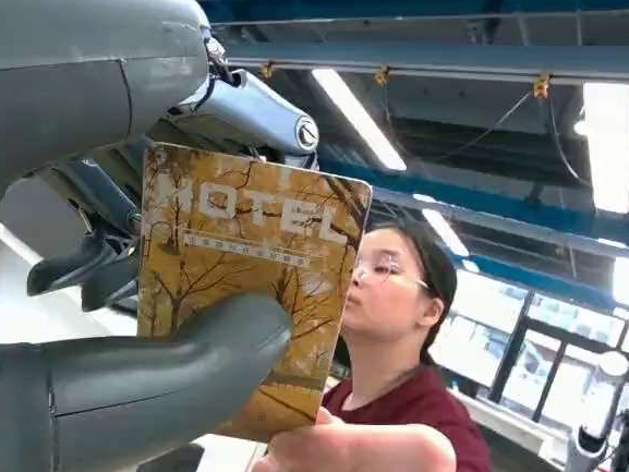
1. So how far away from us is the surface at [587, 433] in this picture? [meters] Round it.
1.45m
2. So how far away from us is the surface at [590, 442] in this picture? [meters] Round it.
1.44m
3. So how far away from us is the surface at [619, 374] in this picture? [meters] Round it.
1.44m
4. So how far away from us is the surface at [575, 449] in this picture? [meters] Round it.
1.46m
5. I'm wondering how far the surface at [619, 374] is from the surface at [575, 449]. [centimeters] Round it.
27cm
